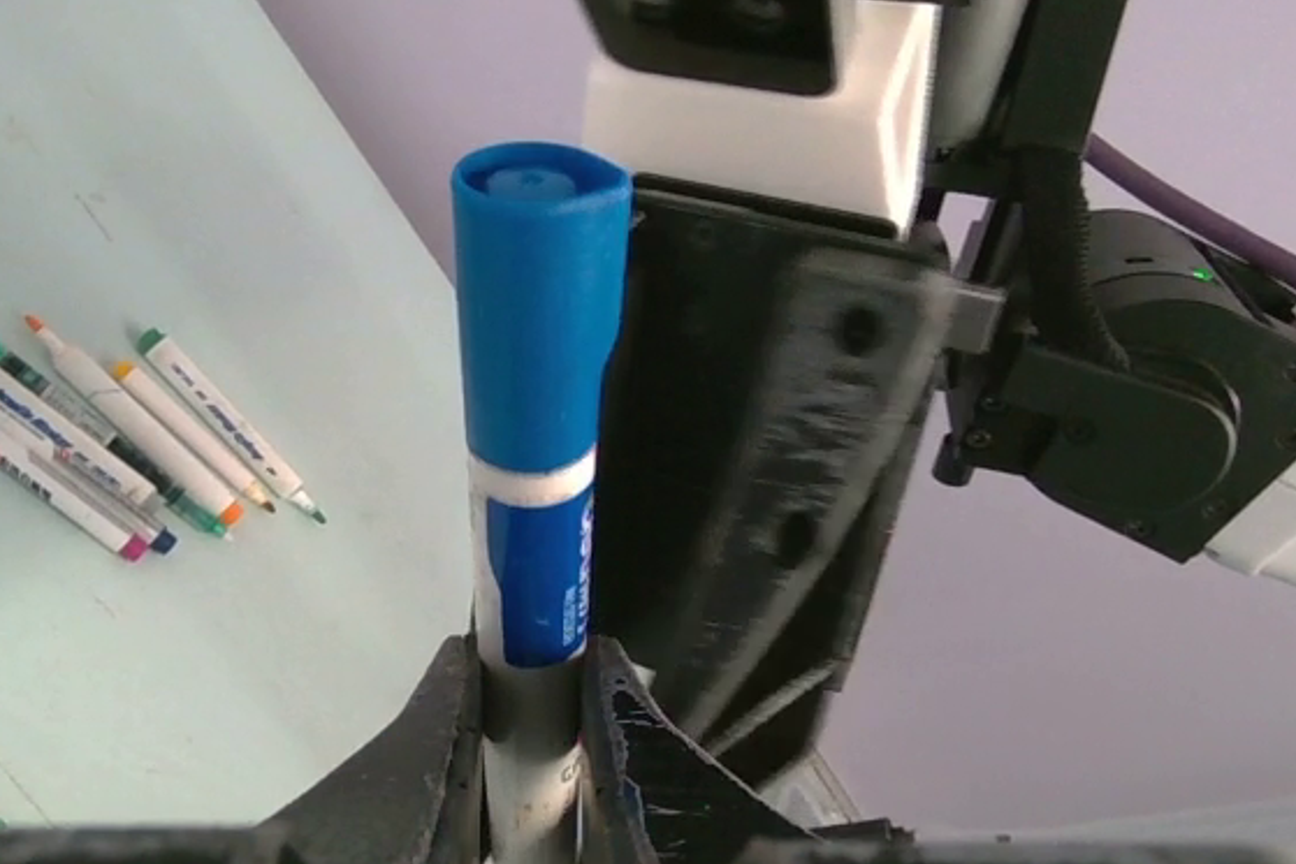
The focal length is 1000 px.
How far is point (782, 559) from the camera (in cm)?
16.3
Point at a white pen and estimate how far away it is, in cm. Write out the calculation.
Pixel: (84, 374)
Edge pixels: (26, 319), (237, 521)
Span in the image = √((237 − 26)² + (521 − 319)²) = 292 px
Actual span ≈ 11.3 cm
Distance = focal length × actual span / span in the image = 1000 × 11.3 / 292 = 38.7 cm
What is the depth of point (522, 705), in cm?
13.6
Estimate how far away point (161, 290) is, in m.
0.457
